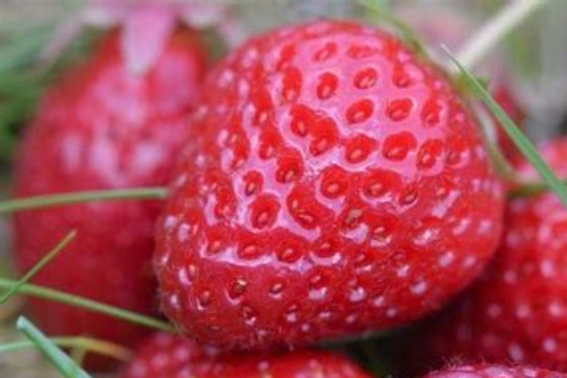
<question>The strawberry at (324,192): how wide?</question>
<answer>Side to side, the width of the strawberry at (324,192) is about 1 in.</answer>
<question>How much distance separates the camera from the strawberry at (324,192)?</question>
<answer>The estimated depth of the strawberry at (324,192) from the camera is 6 in.</answer>
